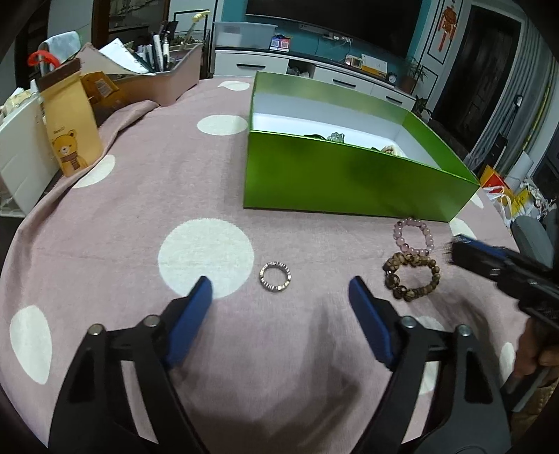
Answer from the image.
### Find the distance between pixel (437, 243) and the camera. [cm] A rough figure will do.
20

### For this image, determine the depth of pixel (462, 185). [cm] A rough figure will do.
17

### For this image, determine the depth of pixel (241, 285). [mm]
140

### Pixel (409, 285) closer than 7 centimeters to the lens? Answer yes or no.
No.

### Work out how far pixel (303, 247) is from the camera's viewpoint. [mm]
168

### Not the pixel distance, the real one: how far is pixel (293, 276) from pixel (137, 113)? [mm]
323

